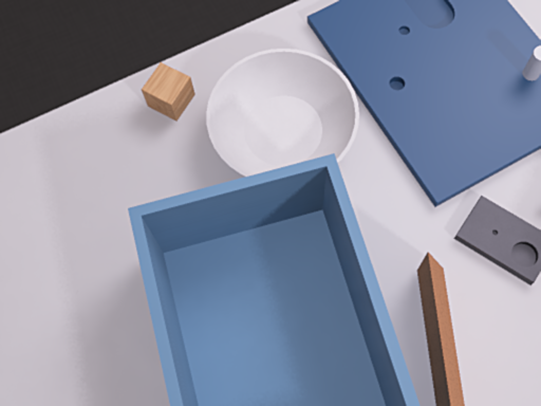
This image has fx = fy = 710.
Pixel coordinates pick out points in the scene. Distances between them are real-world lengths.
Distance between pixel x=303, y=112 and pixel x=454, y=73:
0.135 m
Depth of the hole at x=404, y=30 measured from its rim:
0.004 m
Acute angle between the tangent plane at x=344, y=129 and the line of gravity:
35°
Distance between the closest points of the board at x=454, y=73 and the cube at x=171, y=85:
0.123 m
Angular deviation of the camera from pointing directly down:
21°
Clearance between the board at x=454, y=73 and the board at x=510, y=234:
0.011 m
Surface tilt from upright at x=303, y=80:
45°
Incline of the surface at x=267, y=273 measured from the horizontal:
0°
